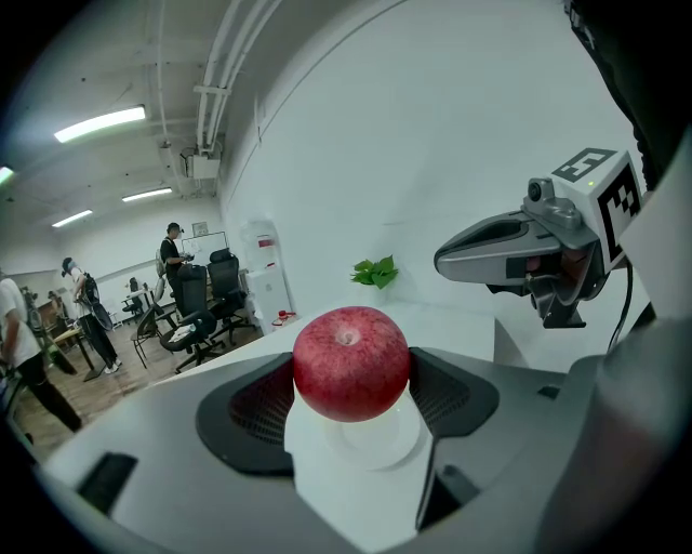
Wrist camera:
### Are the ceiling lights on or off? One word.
On

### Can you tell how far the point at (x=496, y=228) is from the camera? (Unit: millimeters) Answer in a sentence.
Looking through the camera, the point at (x=496, y=228) is about 121 millimetres away.

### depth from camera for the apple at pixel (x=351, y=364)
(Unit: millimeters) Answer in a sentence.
The apple at pixel (x=351, y=364) is at a depth of 65 millimetres.

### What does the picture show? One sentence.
A gripper holds a red apple over a white plate on a white table, with another gripper to the right and people and office chairs in the room behind.

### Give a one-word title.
Apple

